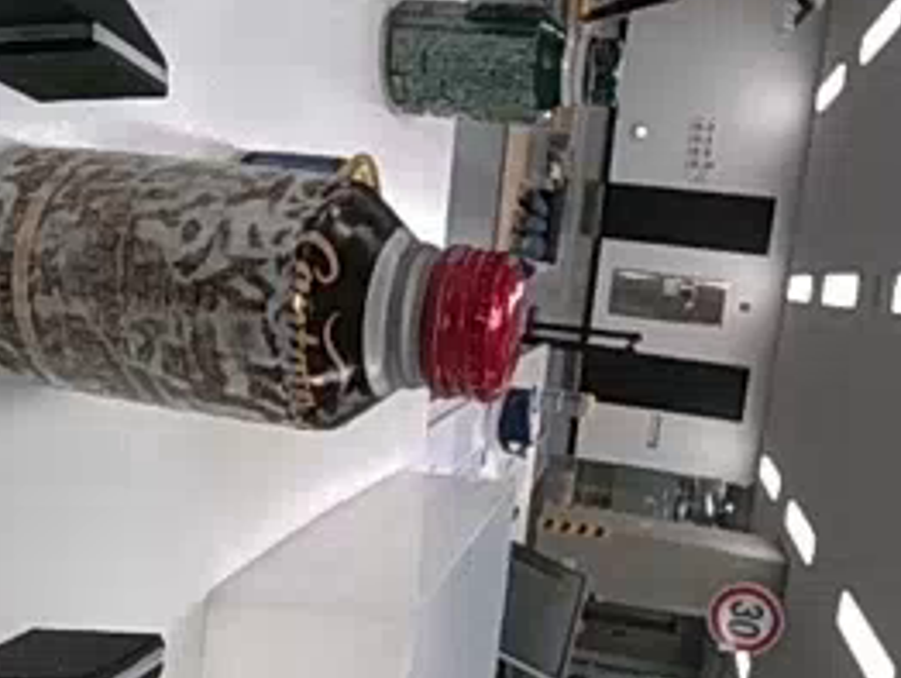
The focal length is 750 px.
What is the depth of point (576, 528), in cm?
844.1
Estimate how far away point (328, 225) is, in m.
0.162
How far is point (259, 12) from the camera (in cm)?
30.0
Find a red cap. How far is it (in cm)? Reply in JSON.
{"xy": [476, 314], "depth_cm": 16.2}
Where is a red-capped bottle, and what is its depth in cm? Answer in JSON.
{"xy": [225, 290], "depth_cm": 15.8}
